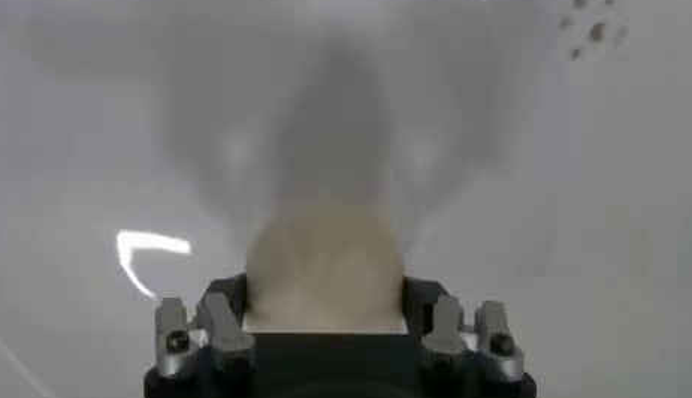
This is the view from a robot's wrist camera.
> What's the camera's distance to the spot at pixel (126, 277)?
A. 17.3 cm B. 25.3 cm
B
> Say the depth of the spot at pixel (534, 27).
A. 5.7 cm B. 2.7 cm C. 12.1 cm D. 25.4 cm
D
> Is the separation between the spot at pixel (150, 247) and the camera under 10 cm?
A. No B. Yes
A
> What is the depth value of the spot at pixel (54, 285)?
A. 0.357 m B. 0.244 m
B
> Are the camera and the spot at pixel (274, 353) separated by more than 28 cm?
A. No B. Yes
A
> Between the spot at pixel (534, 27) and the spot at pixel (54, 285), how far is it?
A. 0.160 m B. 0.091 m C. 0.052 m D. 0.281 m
D
